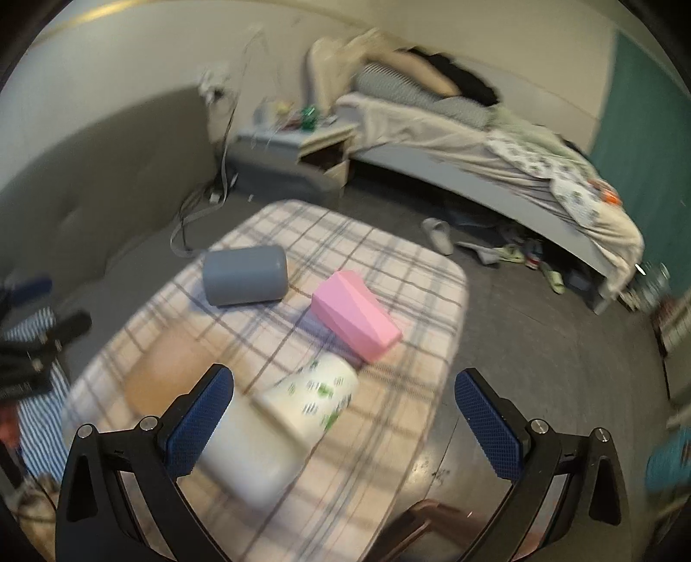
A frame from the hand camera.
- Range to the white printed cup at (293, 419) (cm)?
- 18.5 cm
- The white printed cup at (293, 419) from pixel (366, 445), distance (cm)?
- 9.5 cm
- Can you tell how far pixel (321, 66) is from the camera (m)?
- 1.082 m
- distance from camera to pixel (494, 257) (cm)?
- 125.3 cm
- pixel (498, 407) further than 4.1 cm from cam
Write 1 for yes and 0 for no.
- 1
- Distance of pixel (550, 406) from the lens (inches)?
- 29.5 in
